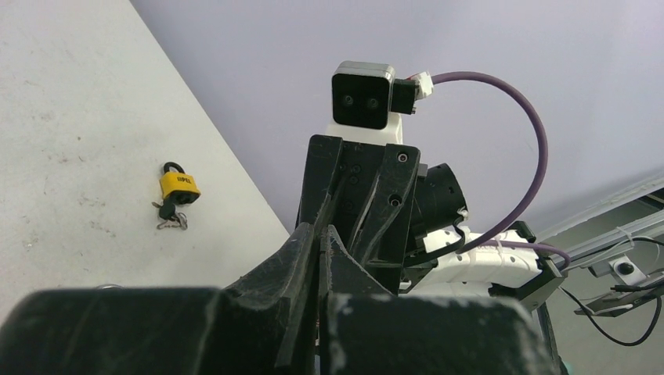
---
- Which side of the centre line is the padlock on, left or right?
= left
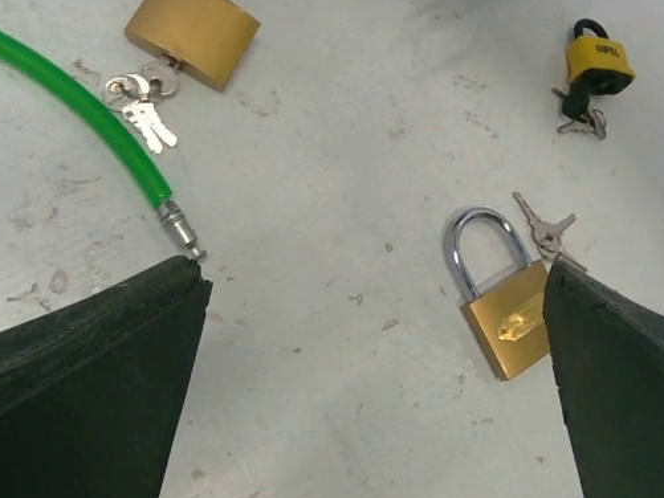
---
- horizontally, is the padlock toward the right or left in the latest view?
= right
